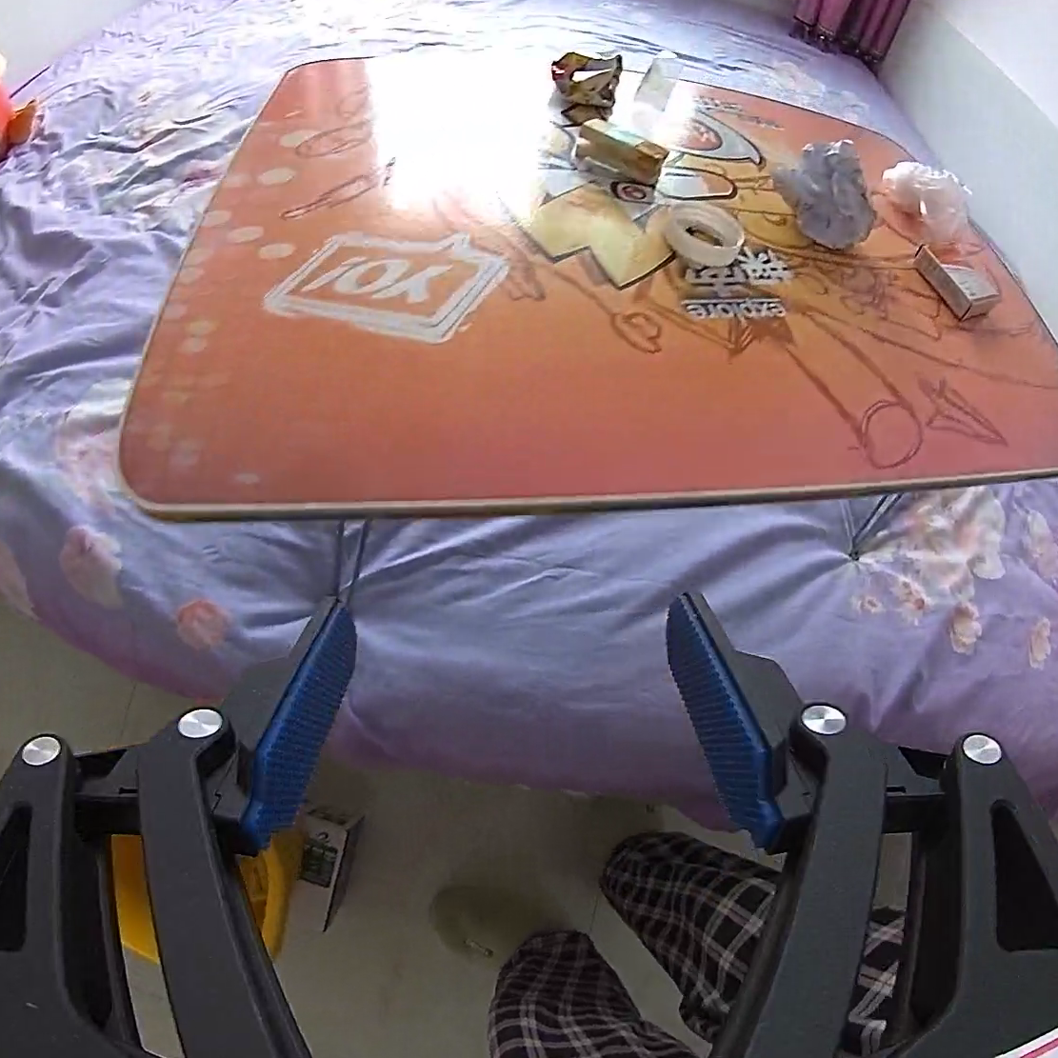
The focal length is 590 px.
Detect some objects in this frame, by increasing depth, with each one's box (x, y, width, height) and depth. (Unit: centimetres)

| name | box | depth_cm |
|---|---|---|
| small white box | [915, 246, 85, 74] | 26.6 |
| white tape roll | [664, 205, 81, 62] | 26.7 |
| crumpled gray plastic bag | [772, 139, 104, 111] | 26.9 |
| crumpled white plastic bag | [880, 162, 88, 81] | 29.8 |
| small white box | [290, 805, 73, 126] | 58.7 |

